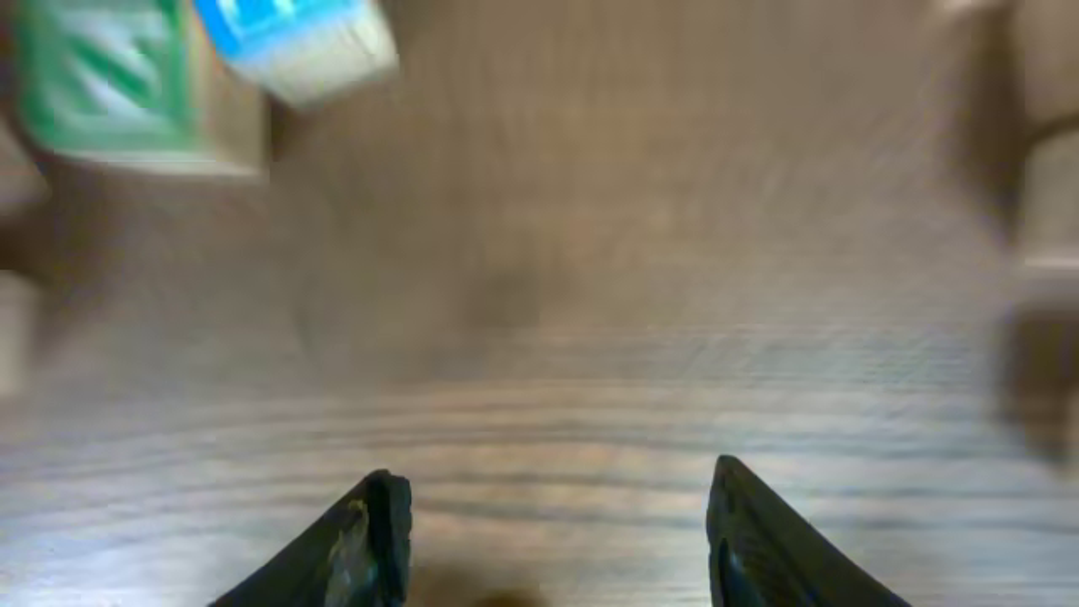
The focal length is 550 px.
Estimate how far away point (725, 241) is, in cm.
13.9
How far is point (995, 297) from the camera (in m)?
0.141
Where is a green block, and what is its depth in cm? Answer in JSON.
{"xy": [117, 93], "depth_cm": 10.6}
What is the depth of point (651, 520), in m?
0.145
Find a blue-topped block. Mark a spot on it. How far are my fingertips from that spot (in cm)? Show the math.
Where the fingertips would meet: pixel (534, 498), depth ≈ 9.5 cm
Blue-topped block: pixel (297, 41), depth ≈ 10.6 cm
Forward = object depth - fingertip depth = 10.6 - 9.5 = 1.1 cm
Right of the fingertips ≈ -4.6 cm
Down from the fingertips ≈ -8.5 cm
Distance = sqrt(forward^2 + right^2 + down^2) = sqrt(1.1^2 + (-4.6)^2 + (-8.5)^2) = 9.7 cm
